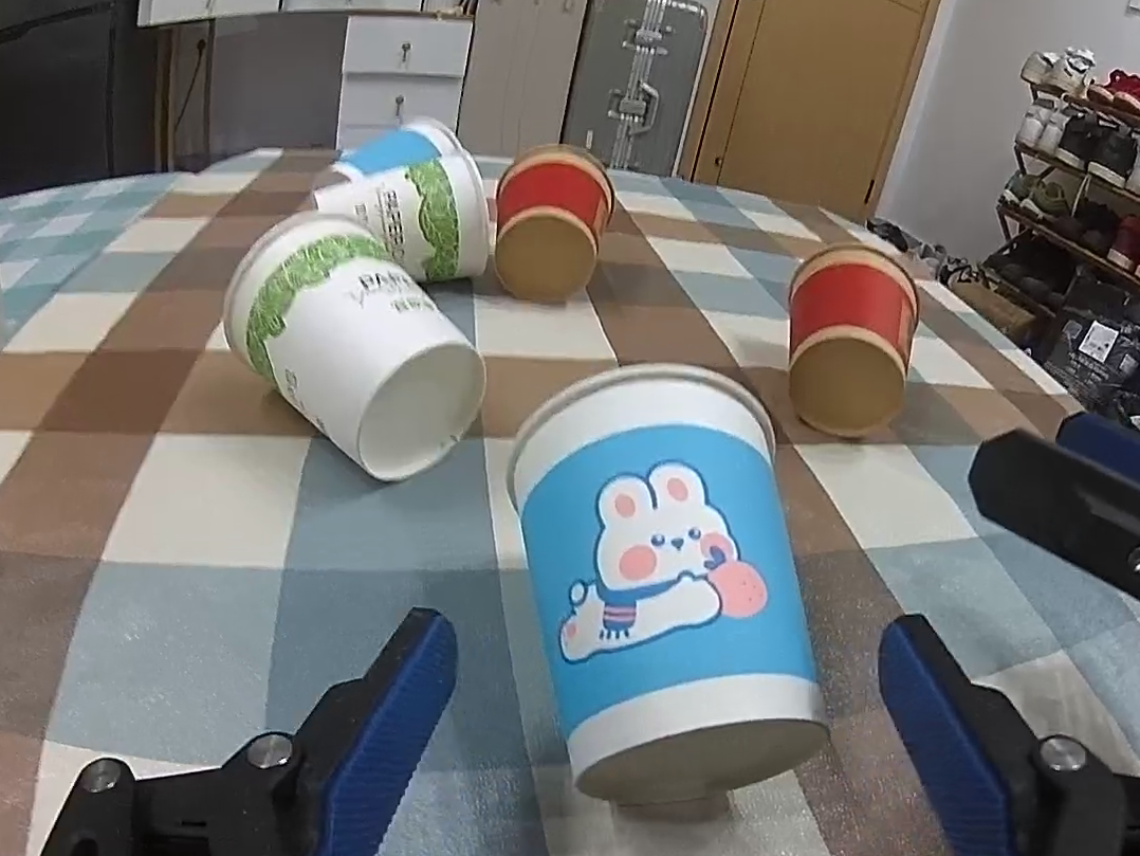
To pick up the cup at (639, 483), how wide is it across (meters)?
Answer:
0.055 meters
Depth to the cup at (639, 483), please. [meters]
Answer:
0.134 meters
